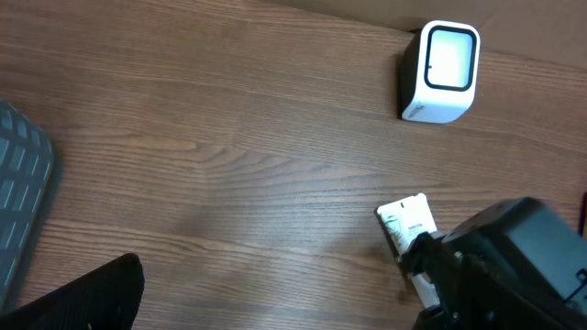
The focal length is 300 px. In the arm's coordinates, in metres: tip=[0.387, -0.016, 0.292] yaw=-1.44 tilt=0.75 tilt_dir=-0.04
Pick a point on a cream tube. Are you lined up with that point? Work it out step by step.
Cream tube: pixel (404, 214)
Where the gripper would land if it went straight down: (256, 255)
Gap right in the picture ≈ 0.204 m
Gap up in the picture ≈ 0.056 m
Picture right, in the arm's axes = (cos(yaw), sin(yaw)) = (cos(-1.44), sin(-1.44)) = (0.130, -0.991)
Picture up, in the arm's axes = (-sin(yaw), cos(yaw)) = (0.991, 0.130)
Move = gap right × picture right + gap up × picture up = 0.204 × (0.130, -0.991) + 0.056 × (0.991, 0.130) = (0.082, -0.195) m
New position = tip + move = (0.387, -0.016) + (0.082, -0.195) = (0.469, -0.211) m
Length of the move = √(0.082² + (-0.195)²) = 0.212 m
Lined up (within 0.02 m)? 0.212 ≥ 0.02, so no
